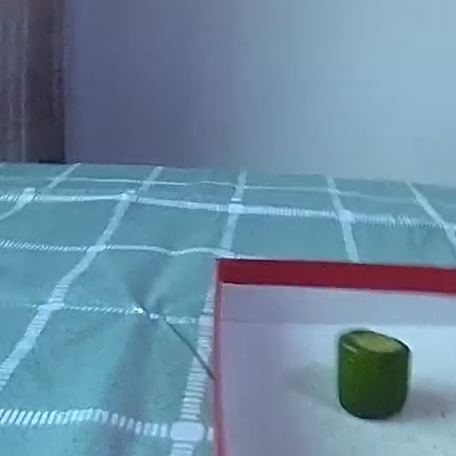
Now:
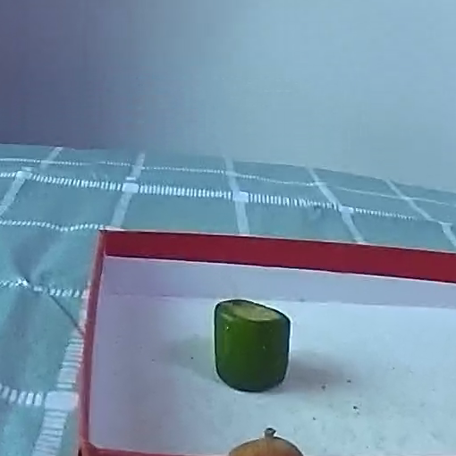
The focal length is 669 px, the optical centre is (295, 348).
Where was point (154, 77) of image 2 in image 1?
[246, 92]
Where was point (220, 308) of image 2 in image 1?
[344, 340]
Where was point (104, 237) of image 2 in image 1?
[220, 265]
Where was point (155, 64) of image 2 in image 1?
[247, 79]
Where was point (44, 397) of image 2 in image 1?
[169, 428]
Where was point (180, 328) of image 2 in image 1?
[299, 356]
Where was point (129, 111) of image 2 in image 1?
[223, 126]
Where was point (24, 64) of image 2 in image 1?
[115, 82]
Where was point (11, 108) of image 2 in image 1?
[103, 125]
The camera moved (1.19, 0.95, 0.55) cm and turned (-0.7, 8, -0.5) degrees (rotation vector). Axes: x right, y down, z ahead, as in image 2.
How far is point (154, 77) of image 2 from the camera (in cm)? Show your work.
Same point in image 1: (246, 92)
Lens distortion: too large to triangulate
Depth: about 116.8 cm
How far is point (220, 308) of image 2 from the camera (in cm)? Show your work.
Same point in image 1: (344, 340)
Lens distortion: small
Corrected for the turn = (344, 340) rotated by (0.7, -8, 0.5) degrees = (251, 332)
Disparity in x = 251 - 220 = 31 px
Pixels from centre = 251 - 295 = -44 px
Depth = (focal length * move right - pixels from centre * move ahead) / disparity = (669 * 1.19 - (-44) * 0.55) / 31 = (796.11 - (-24.2)) / 31 = 820.31 / 31 = 26.5 cm
